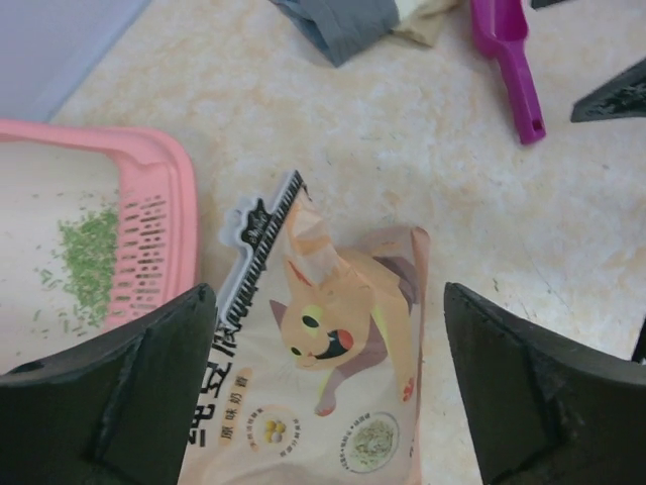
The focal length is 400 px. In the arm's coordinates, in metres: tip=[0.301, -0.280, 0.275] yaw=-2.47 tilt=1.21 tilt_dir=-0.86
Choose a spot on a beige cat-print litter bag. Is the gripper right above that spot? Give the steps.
Beige cat-print litter bag: pixel (348, 349)
Where the gripper would land: (354, 338)
Offset right in the picture ≈ -0.004 m
Offset up in the picture ≈ -0.008 m
Picture right, in the arm's axes = (cos(yaw), sin(yaw)) = (cos(-2.47), sin(-2.47)) = (-0.783, -0.622)
Picture up, in the arm's axes = (-sin(yaw), cos(yaw)) = (0.622, -0.783)
Move = offset right × picture right + offset up × picture up = -0.004 × (-0.783, -0.622) + (-0.008) × (0.622, -0.783) = (-0.002, 0.009) m
New position = tip + move = (0.301, -0.280) + (-0.002, 0.009) = (0.299, -0.271) m
Distance to move = √((-0.002)² + 0.009²) = 0.009 m
Lined up (within 0.02 m)? 0.009 < 0.02, so yes
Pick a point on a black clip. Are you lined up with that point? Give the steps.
Black clip: pixel (260, 243)
Where the gripper would land: (354, 338)
Offset right in the picture ≈ -0.069 m
Offset up in the picture ≈ 0.070 m
Picture right, in the arm's axes = (cos(yaw), sin(yaw)) = (cos(-2.47), sin(-2.47)) = (-0.783, -0.622)
Picture up, in the arm's axes = (-sin(yaw), cos(yaw)) = (0.622, -0.783)
Move = offset right × picture right + offset up × picture up = -0.069 × (-0.783, -0.622) + 0.070 × (0.622, -0.783) = (0.098, -0.012) m
New position = tip + move = (0.301, -0.280) + (0.098, -0.012) = (0.399, -0.292) m
Distance to move = √(0.098² + (-0.012)²) = 0.099 m
Lined up (within 0.02 m)? 0.099 ≥ 0.02, so no
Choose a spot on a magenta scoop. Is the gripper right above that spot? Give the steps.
Magenta scoop: pixel (510, 56)
Where the gripper would land: (354, 338)
Offset right in the picture ≈ 0.177 m
Offset up in the picture ≈ 0.308 m
Picture right, in the arm's axes = (cos(yaw), sin(yaw)) = (cos(-2.47), sin(-2.47)) = (-0.783, -0.622)
Picture up, in the arm's axes = (-sin(yaw), cos(yaw)) = (0.622, -0.783)
Move = offset right × picture right + offset up × picture up = 0.177 × (-0.783, -0.622) + 0.308 × (0.622, -0.783) = (0.053, -0.351) m
New position = tip + move = (0.301, -0.280) + (0.053, -0.351) = (0.354, -0.631) m
Distance to move = √(0.053² + (-0.351)²) = 0.355 m
Lined up (within 0.02 m)? 0.355 ≥ 0.02, so no
